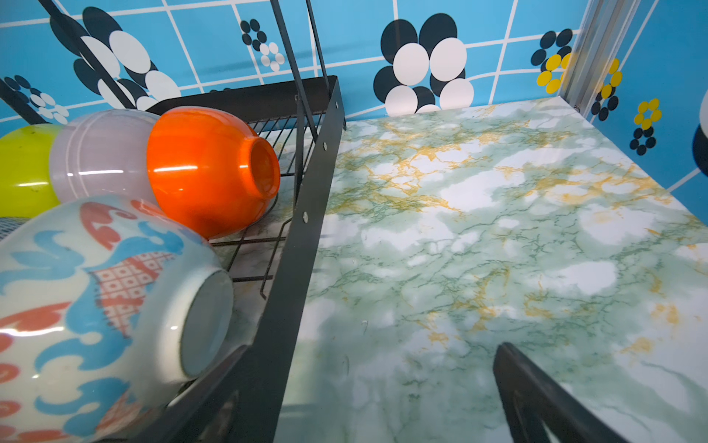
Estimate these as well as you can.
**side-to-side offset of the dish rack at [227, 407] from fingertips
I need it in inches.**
Left 2.0 in

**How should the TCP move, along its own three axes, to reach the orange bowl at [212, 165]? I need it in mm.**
Left 116 mm, up 39 mm and forward 115 mm

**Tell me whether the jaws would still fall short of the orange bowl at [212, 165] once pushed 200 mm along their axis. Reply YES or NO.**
NO

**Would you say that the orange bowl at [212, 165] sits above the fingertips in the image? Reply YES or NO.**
YES

